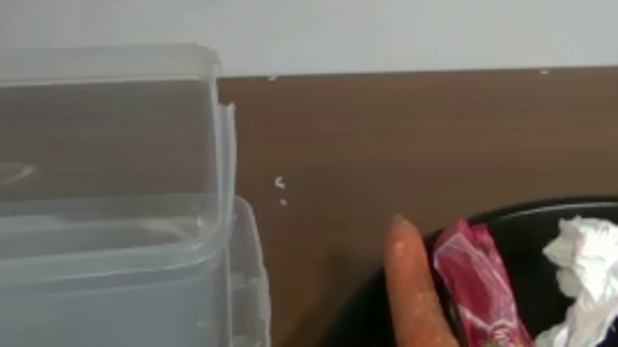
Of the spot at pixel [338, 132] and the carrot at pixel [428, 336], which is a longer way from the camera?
The spot at pixel [338, 132].
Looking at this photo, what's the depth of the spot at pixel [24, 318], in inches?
10in.
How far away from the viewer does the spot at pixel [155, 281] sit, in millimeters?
247mm.
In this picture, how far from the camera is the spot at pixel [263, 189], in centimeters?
48cm.
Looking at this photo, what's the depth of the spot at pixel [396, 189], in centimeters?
48cm.
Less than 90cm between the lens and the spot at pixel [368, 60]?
Yes.
